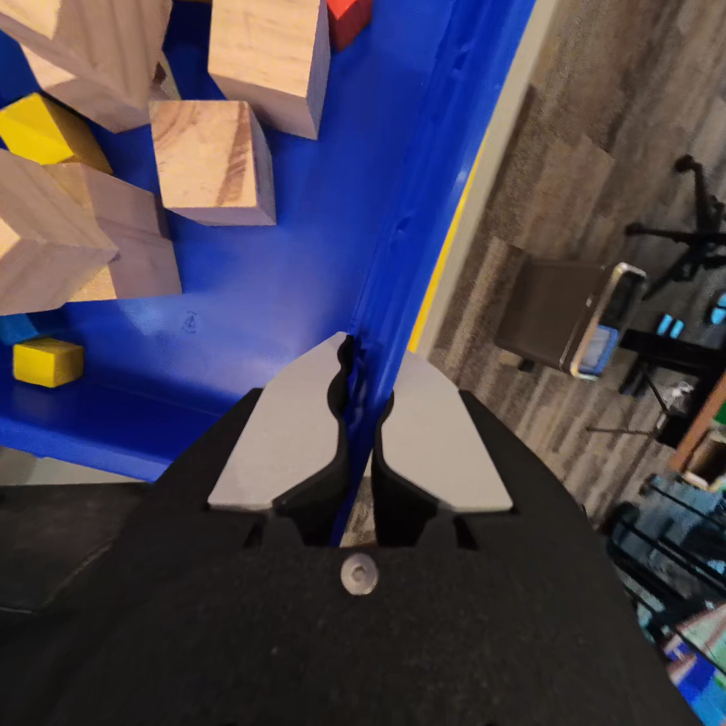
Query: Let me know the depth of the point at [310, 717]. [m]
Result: roughly 0.037 m
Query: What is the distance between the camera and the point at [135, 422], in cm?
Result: roughly 16.6 cm
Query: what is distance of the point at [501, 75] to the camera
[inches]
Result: roughly 3.1 in
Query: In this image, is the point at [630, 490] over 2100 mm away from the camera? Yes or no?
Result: yes
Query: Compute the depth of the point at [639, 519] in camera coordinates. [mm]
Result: roughly 3044 mm
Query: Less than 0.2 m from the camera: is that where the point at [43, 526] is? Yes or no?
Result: no
